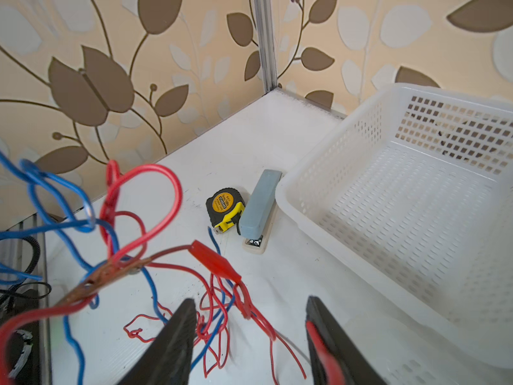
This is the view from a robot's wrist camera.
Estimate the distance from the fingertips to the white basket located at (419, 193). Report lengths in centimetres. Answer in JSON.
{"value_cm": 40.3}
